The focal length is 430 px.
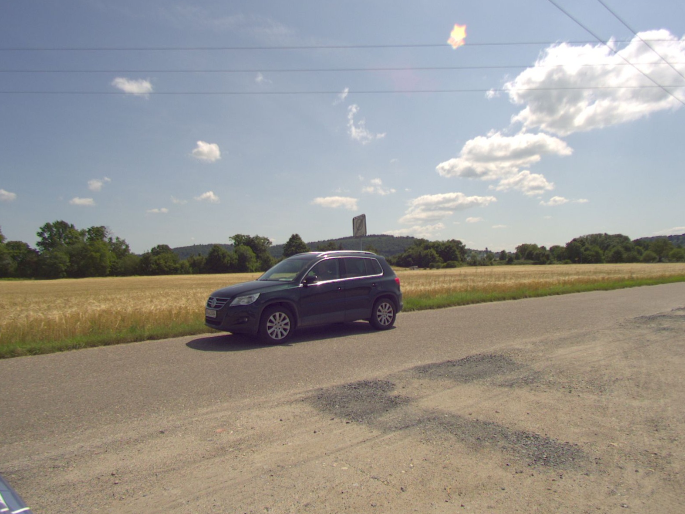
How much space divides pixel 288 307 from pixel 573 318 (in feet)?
25.0

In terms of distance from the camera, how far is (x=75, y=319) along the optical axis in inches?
358

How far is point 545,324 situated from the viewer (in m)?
10.3

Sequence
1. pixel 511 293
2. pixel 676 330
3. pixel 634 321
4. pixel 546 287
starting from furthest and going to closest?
pixel 546 287, pixel 511 293, pixel 634 321, pixel 676 330

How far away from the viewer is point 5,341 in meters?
8.29

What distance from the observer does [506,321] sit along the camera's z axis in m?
10.5

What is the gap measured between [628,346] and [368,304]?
4547mm

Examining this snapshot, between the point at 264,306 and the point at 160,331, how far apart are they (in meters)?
2.80

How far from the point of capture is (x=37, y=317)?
8.81 m

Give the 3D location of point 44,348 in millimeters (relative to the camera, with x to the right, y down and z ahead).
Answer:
(-5166, 1543, 7375)

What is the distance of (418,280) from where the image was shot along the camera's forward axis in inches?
388

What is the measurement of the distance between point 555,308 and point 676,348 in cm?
617

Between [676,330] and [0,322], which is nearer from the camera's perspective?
[0,322]

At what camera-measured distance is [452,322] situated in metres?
10.5

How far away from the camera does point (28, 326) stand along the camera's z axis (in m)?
8.59

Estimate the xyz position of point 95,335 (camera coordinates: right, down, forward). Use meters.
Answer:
(-5.29, 1.63, 9.16)

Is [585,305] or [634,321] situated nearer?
[634,321]

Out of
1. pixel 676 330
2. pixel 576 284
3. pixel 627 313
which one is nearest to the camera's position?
pixel 676 330

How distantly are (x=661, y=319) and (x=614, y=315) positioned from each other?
1192mm

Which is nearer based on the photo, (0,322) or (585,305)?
(0,322)

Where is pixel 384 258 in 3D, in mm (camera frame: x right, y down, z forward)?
(925, 29, 9582)

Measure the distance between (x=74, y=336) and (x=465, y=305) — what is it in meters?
11.2

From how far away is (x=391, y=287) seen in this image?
30.8ft
